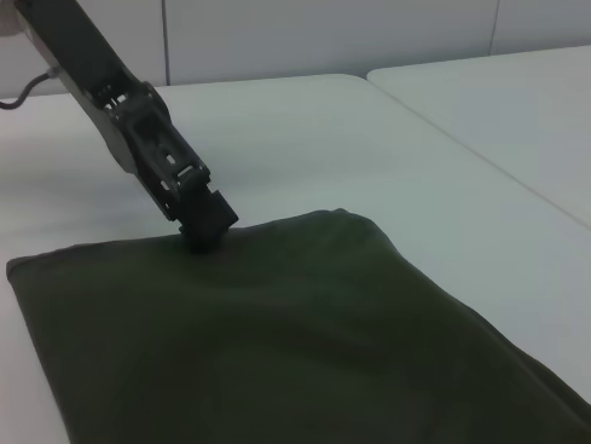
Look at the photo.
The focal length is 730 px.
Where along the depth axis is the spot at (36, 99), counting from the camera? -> 27.1 in.
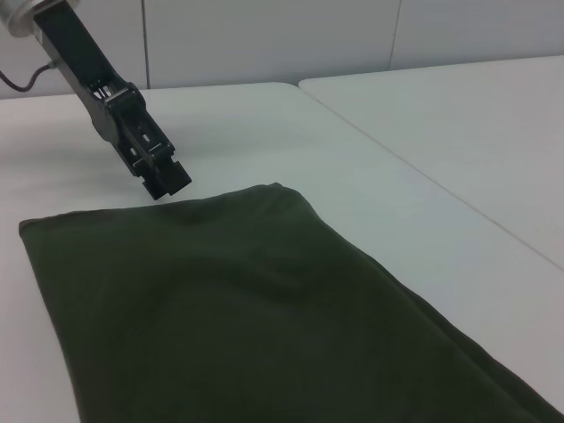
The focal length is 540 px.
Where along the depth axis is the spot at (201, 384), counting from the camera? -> 11.6 in.
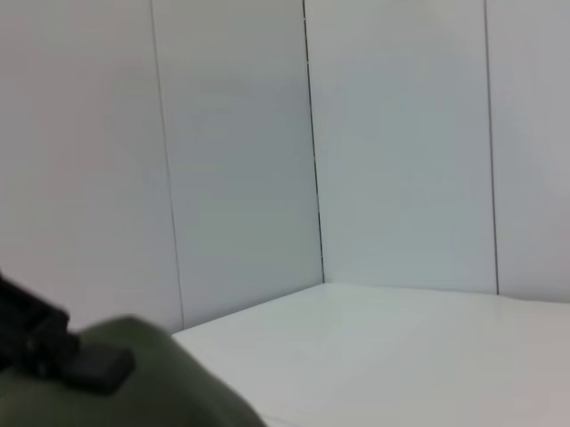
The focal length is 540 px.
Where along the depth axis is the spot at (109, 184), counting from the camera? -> 33.6 in.
